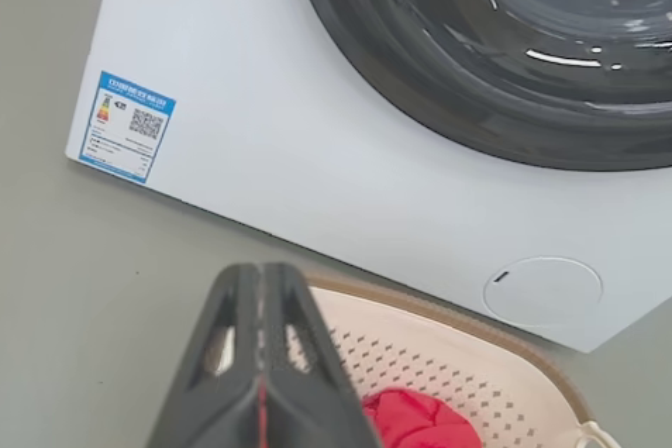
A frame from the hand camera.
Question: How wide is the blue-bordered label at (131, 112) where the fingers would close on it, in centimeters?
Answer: 6.8 centimeters

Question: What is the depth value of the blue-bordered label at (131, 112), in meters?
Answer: 0.610 meters

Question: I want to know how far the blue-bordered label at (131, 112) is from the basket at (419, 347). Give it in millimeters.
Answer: 313 millimeters

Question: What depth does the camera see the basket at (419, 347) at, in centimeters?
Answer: 55.4 centimeters

